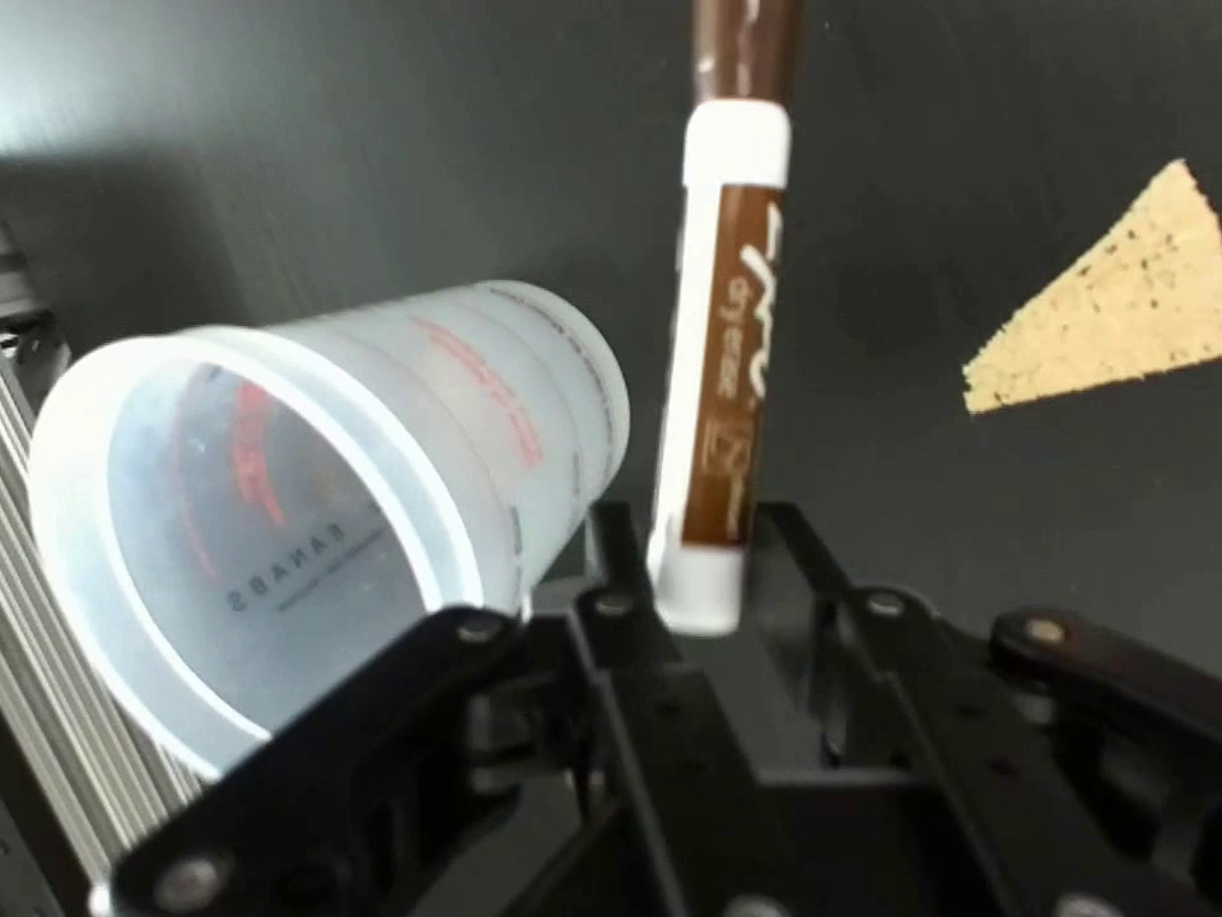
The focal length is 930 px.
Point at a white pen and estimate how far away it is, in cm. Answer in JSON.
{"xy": [730, 355], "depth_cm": 15.5}
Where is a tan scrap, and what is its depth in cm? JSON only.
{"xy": [1122, 306], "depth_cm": 18.4}
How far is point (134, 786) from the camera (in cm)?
32.6
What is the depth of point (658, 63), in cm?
20.6
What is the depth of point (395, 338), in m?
0.165
